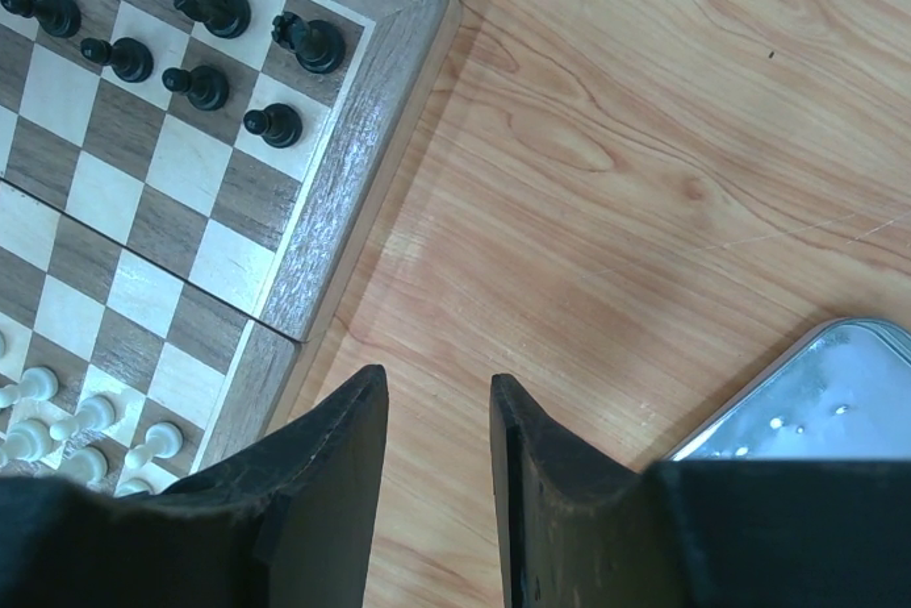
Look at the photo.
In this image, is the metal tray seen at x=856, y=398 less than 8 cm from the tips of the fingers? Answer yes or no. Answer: No
